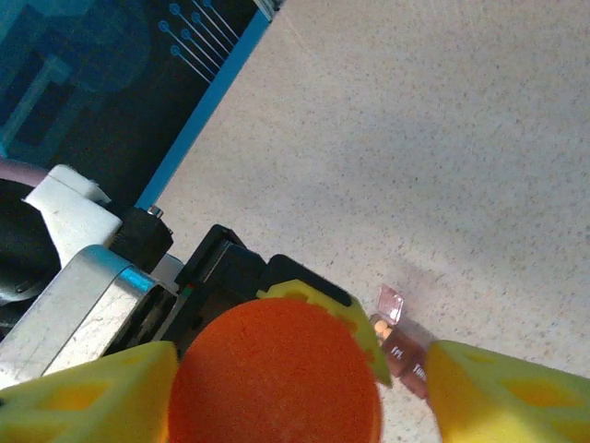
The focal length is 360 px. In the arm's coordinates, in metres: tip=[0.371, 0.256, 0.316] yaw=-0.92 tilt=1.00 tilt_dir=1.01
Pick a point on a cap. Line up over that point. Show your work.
Cap: at (277, 378)
Where the gripper would land: (301, 359)
Error right in the image ≈ -0.001 m
Error up in the image ≈ -0.004 m
Image right, in the arm's axes = (cos(yaw), sin(yaw)) = (cos(-0.92), sin(-0.92)) = (0.606, -0.796)
Image up, in the arm's axes = (-sin(yaw), cos(yaw)) = (0.796, 0.606)
Move = error right × image right + error up × image up = -0.001 × (0.606, -0.796) + (-0.004) × (0.796, 0.606) = (-0.004, -0.002) m
Goal = tip + move = (0.371, 0.256) + (-0.004, -0.002) = (0.367, 0.254) m
Length of the move = √((-0.004)² + (-0.002)²) = 0.004 m
Lined up to begin with (within 0.02 m)? 0.004 < 0.02, so yes
